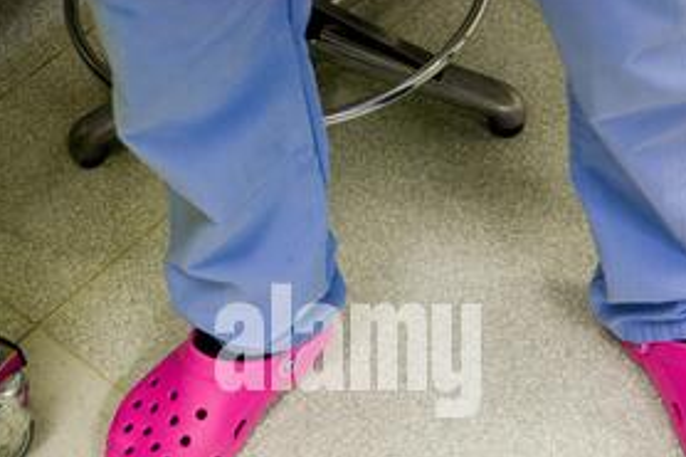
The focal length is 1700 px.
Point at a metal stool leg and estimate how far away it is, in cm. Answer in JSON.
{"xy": [410, 58], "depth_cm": 177.8}
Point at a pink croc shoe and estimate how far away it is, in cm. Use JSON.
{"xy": [193, 423], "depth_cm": 156.1}
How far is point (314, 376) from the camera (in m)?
1.648
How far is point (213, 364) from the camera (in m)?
1.571
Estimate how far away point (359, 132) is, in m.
1.850
